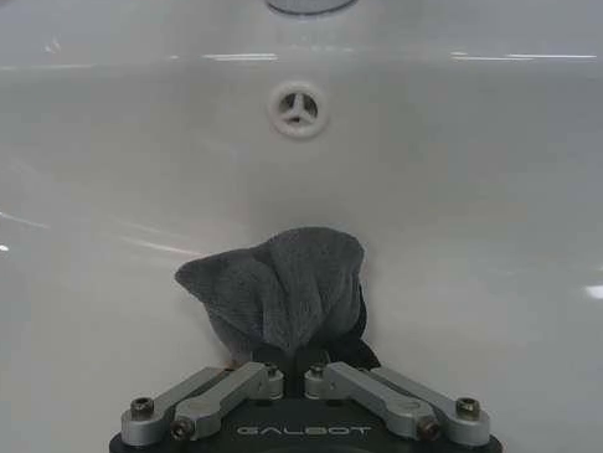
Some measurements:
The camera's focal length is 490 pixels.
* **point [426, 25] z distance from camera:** 8.8 in
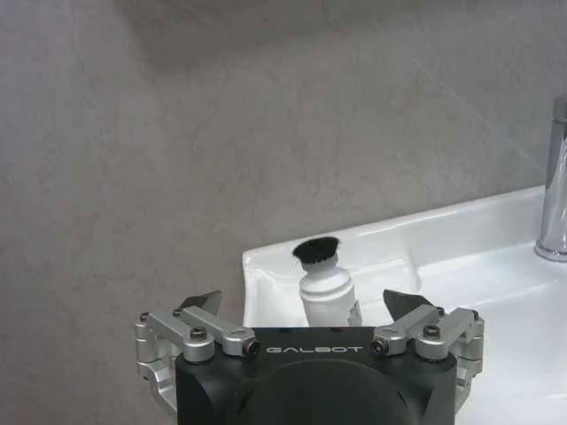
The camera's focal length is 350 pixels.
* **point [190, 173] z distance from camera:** 17.7 in
